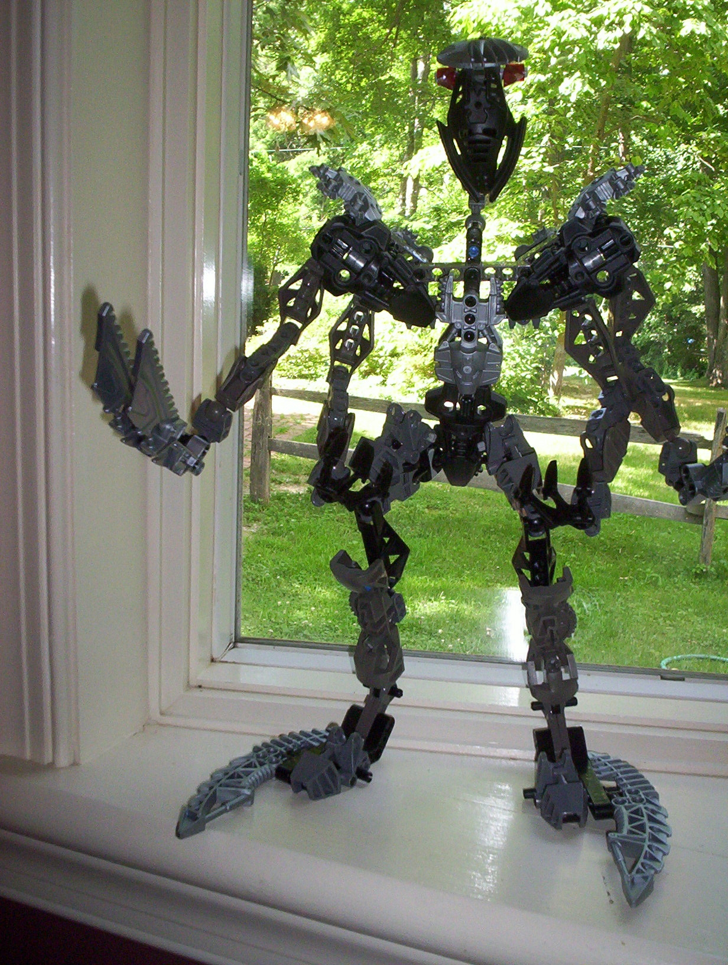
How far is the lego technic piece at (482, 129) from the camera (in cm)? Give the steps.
Endpoints: (483, 38), (477, 202)
Real size ≈ 7.5 cm
Size in the image = √((483 - 477)² + (202 - 38)²) = 164 px
Focal length ≈ 1060 px
Depth = focal length × real size / size in the image = 1060 × 7.5 / 164 = 48.5 cm
